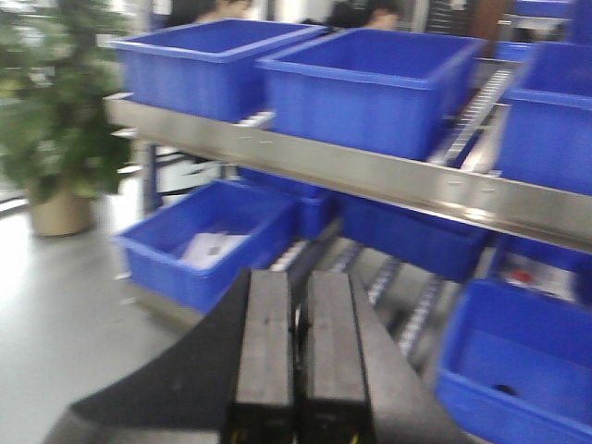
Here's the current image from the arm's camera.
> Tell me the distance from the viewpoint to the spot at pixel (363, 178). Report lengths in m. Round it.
0.92
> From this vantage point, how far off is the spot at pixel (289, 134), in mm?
1002
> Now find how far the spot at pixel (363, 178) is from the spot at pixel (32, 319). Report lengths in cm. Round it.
121
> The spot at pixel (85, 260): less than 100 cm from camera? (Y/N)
N
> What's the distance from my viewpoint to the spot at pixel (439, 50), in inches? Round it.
48
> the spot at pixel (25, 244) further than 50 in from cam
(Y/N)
Y
